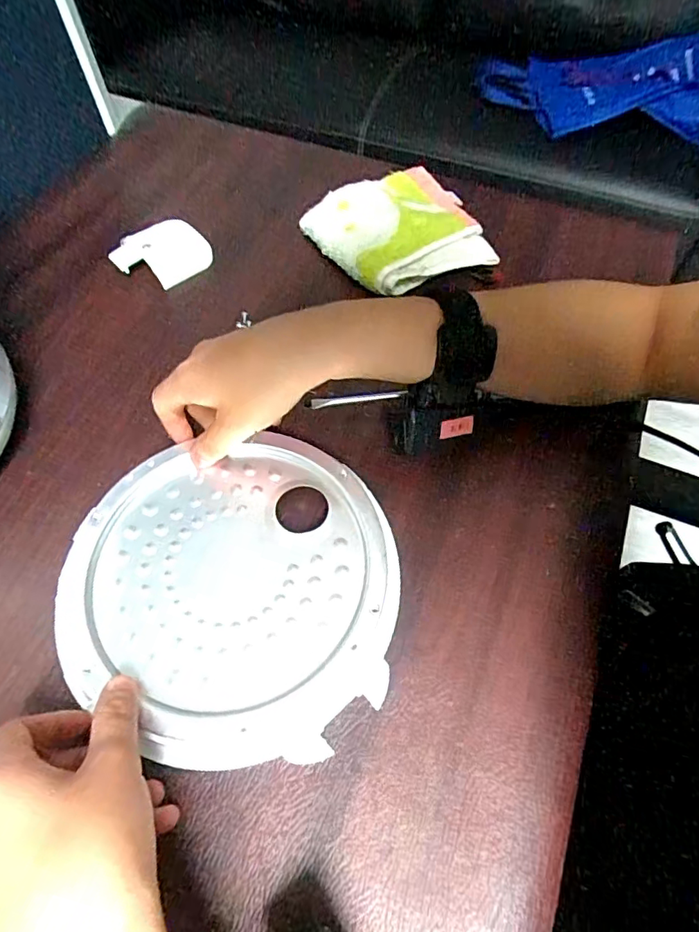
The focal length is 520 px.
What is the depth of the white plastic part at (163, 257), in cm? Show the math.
Endpoints: (122, 272), (200, 234)
Real size ≈ 7.8 cm
Apparent size = sqrt((200 - 122)^2 + (272 - 234)^2) = 87 px
Depth = focal length * real size / apparent size = 520 * 7.8 / 87 = 46.6 cm
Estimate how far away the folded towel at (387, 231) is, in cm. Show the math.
Endpoints: (299, 219), (499, 261)
Real size ≈ 18.4 cm
Apparent size = sqrt((499 - 299)^2 + (261 - 219)^2) = 204 px
Depth = focal length * real size / apparent size = 520 * 18.4 / 204 = 46.9 cm
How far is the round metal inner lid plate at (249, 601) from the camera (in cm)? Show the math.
Endpoints: (55, 601), (399, 601)
Real size ≈ 20.5 cm
Apparent size = 399 - 55 = 344 px
Depth = focal length * real size / apparent size = 520 * 20.5 / 344 = 31.0 cm
